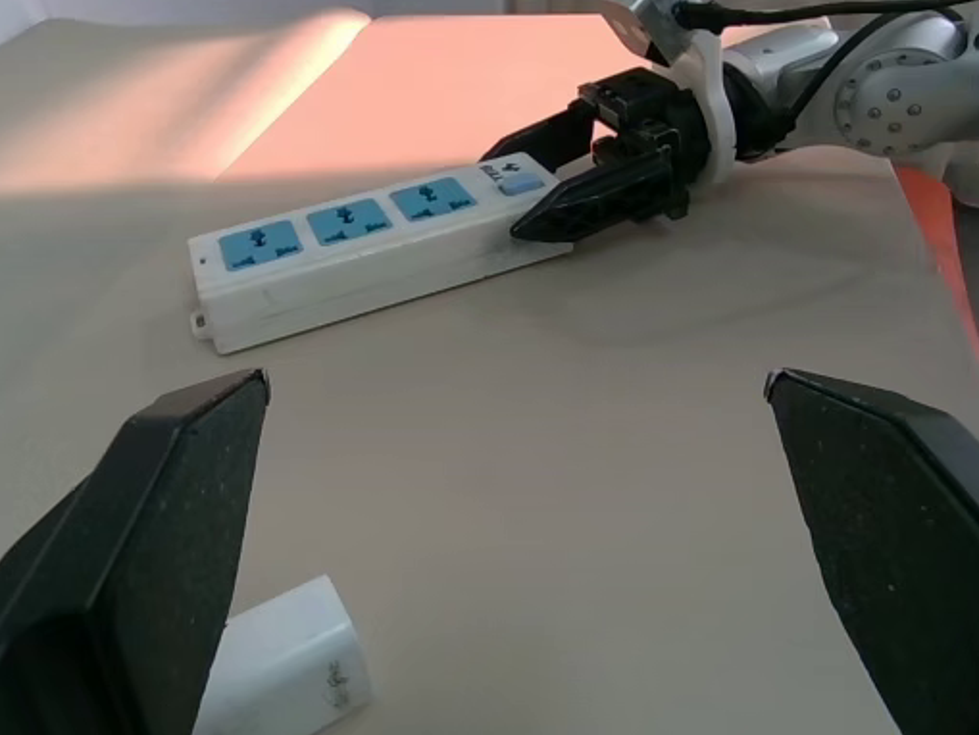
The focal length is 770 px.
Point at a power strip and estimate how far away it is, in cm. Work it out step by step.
Position in the image: (279, 278)
Edge pixels: (198, 298), (525, 211)
Apparent size = √((525 − 198)² + (298 − 211)²) = 338 px
Real size ≈ 15.7 cm
Depth = focal length × real size / apparent size = 770 × 15.7 / 338 = 35.8 cm
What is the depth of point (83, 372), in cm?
35.5
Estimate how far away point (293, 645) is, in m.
0.198
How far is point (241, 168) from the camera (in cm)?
52.5
